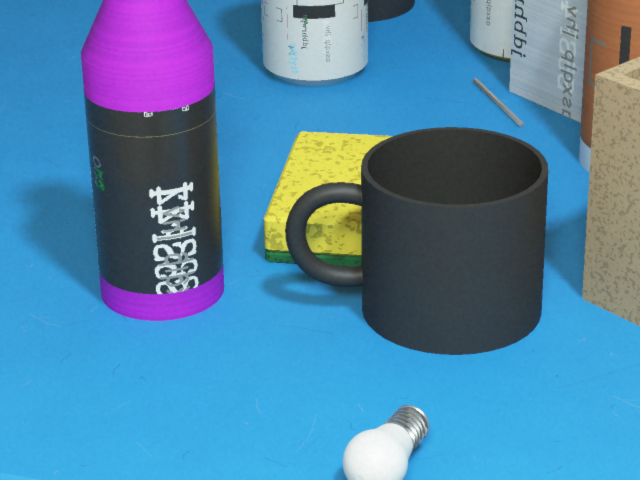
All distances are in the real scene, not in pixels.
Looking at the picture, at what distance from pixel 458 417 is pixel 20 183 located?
337mm

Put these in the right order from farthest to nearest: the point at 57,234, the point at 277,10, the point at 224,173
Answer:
the point at 277,10 > the point at 224,173 > the point at 57,234

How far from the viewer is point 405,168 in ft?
2.910

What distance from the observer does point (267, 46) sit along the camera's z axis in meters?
1.136

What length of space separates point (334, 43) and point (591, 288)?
0.304 metres

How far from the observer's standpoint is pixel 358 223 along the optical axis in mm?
910

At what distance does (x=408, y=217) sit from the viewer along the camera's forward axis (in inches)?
32.22

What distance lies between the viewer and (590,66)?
992 mm

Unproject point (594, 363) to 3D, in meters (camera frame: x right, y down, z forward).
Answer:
(0.128, 0.058, 0.836)

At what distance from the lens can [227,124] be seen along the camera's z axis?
42.67 inches

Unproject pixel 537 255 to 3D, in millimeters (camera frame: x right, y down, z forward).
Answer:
(102, 7, 845)

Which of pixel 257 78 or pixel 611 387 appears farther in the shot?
pixel 257 78

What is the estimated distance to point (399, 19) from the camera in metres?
1.235

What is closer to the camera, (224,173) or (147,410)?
(147,410)

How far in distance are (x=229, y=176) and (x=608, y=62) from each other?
221mm

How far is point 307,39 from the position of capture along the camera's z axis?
1.114 m

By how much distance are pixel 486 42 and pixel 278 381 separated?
40.8 centimetres
